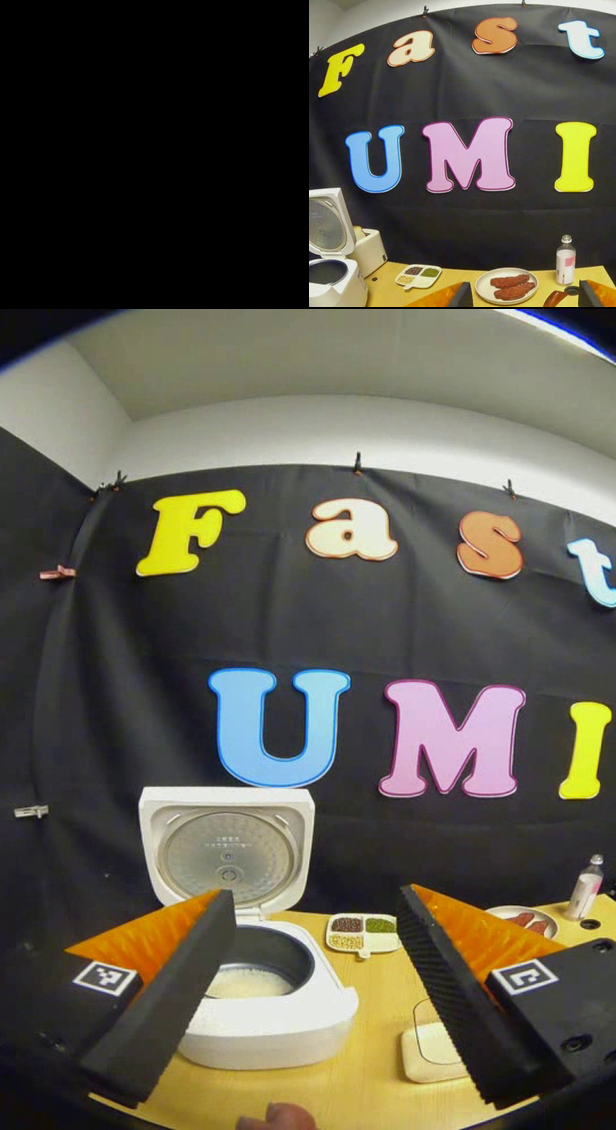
> How far does pixel (464, 97) lie from the point of view of this shot, in cm?
It's 84 centimeters away.
> i need the depth for pixel (367, 199)
Use cm.
Approximately 93 centimeters.
> Could you estimate how far pixel (474, 131) is from the camera, in cm?
Maybe 82 centimeters.
> Check whether the distance from the camera to pixel (543, 251) exceeds 100 centimeters. Answer yes or no.
No
> how far is pixel (463, 175) from pixel (574, 77) in real life
Use cm.
I get 62 centimeters.
> Pixel (490, 88): more than 30 centimeters from the lens or not? Answer yes or no.
Yes
